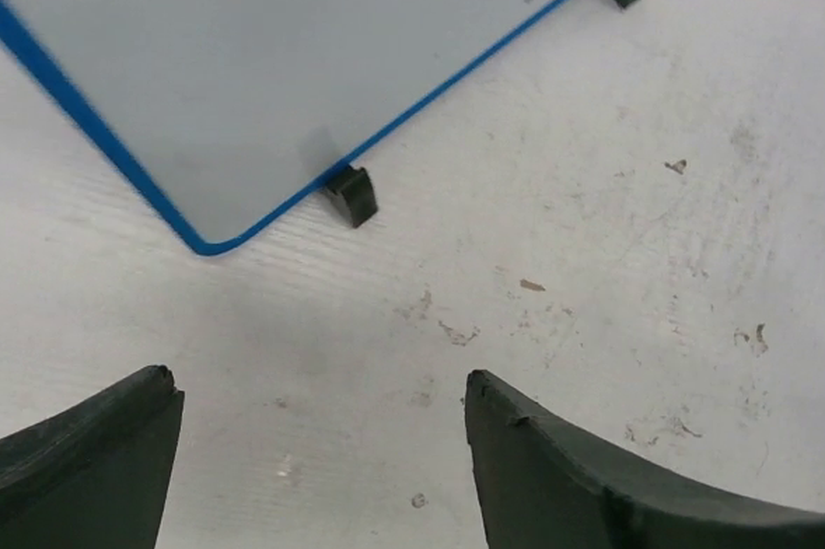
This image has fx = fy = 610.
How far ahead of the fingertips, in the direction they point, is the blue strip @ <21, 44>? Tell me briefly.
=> 1.1in forward.
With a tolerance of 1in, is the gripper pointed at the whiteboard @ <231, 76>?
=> No
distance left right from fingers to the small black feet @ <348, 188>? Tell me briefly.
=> Estimate: 0.3in right.
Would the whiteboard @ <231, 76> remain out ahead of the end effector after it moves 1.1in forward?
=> Yes
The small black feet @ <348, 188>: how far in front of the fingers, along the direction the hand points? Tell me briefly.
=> The small black feet @ <348, 188>: 4.2in.
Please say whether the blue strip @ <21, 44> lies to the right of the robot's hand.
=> No
